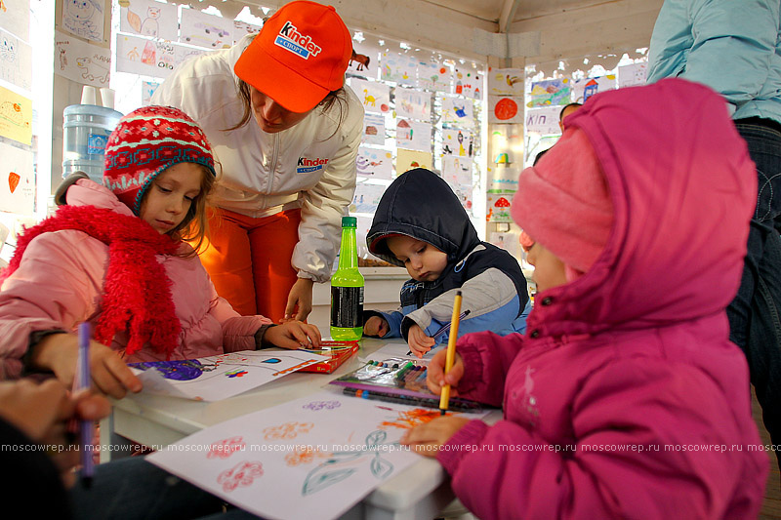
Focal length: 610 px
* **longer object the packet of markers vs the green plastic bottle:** green plastic bottle
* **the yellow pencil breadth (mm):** 9
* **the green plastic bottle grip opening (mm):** 65
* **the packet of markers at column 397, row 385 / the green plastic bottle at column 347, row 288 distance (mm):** 445
